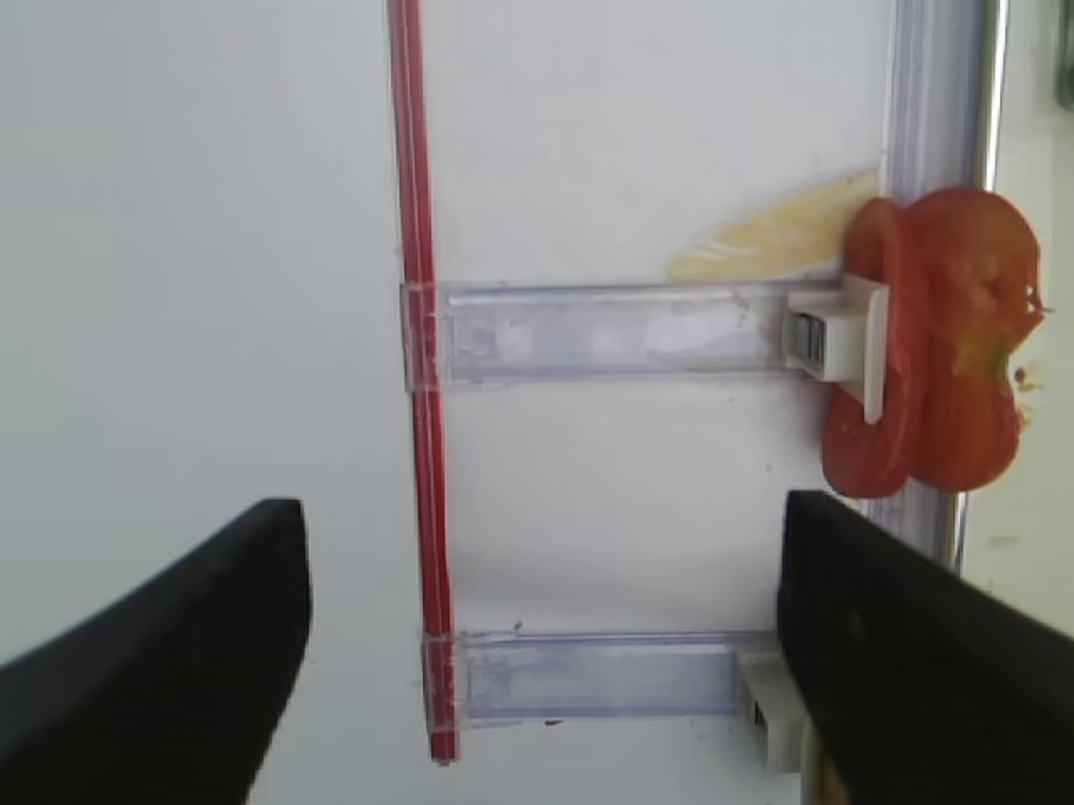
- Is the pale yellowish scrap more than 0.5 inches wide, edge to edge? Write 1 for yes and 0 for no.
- 1
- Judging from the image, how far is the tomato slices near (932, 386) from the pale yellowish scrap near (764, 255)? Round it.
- It's about 3 inches.
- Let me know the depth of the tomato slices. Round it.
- Estimated at 10 inches.
